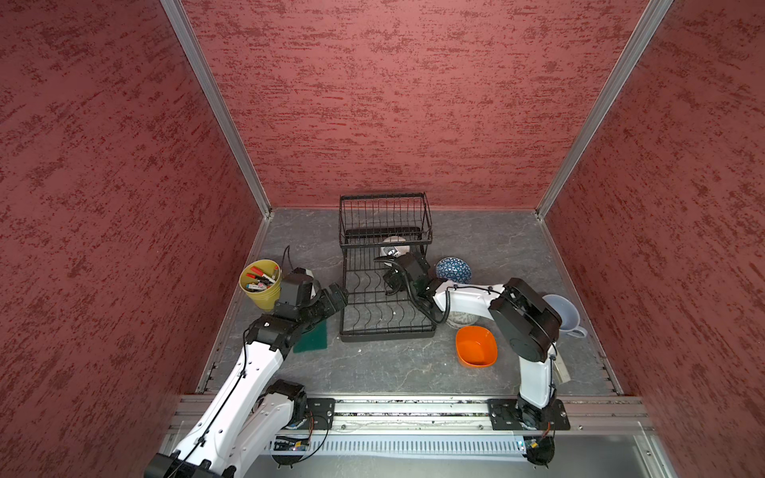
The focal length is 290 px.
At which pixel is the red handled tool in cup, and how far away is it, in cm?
(261, 277), 89.0 cm
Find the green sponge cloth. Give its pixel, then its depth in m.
(314, 338), 0.878 m
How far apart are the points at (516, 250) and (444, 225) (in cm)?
29.8
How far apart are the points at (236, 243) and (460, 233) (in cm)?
85.4
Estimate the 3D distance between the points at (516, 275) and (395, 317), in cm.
46.8
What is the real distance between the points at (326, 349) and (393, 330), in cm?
20.8
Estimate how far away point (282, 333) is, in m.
0.536
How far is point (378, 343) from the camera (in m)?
0.876
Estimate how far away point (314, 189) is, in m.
1.188
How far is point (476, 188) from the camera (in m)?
1.184
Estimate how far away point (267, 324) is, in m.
0.549
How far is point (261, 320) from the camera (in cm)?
55.3
